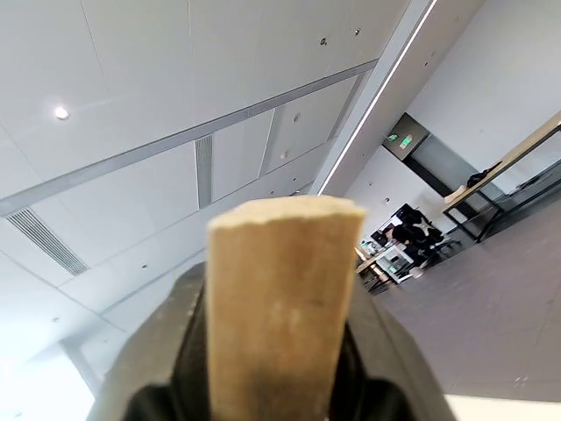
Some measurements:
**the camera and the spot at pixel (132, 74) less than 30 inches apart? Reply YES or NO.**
NO

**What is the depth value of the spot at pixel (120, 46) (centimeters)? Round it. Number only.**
124

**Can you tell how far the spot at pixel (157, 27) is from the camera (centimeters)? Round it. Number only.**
128

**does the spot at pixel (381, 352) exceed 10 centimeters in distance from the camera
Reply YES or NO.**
NO

